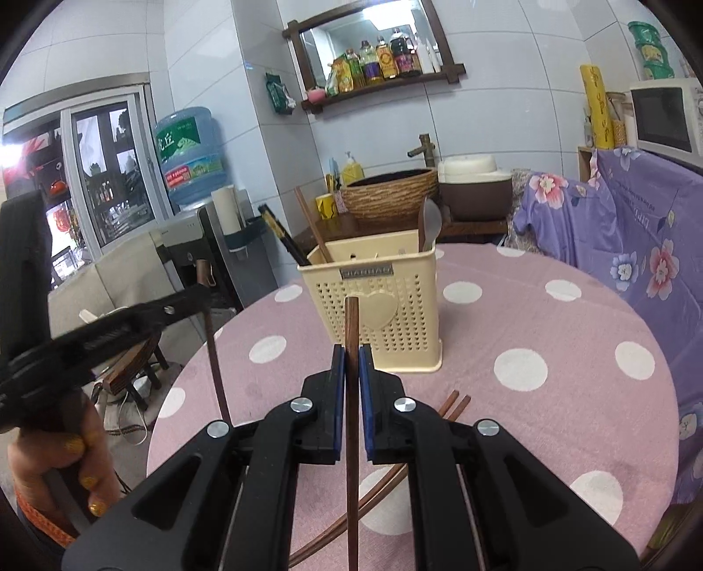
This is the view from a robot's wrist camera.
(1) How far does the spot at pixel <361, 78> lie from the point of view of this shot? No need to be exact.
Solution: Roughly 93cm
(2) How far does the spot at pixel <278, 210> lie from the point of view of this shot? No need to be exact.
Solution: Roughly 103cm
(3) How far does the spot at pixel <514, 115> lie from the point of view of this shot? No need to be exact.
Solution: Roughly 84cm
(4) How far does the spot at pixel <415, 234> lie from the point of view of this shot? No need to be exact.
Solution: Roughly 29cm
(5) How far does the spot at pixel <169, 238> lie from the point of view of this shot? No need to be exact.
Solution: Roughly 92cm
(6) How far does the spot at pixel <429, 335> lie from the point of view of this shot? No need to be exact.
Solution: Roughly 28cm
